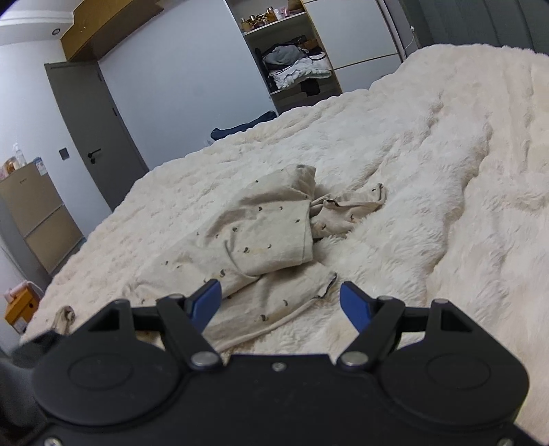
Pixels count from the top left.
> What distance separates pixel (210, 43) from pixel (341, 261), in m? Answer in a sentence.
The direct distance between pixel (210, 43) and pixel (341, 261) works out to 2.512 m.
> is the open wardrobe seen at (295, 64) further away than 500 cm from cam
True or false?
False
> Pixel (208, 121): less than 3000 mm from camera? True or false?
True
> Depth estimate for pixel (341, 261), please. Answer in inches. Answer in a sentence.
Pixel (341, 261) is at a depth of 11.5 in.
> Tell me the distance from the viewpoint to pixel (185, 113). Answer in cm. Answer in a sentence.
In camera coordinates, pixel (185, 113) has a depth of 230.8 cm.
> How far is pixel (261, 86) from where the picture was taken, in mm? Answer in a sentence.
Looking through the camera, pixel (261, 86) is about 2092 mm away.
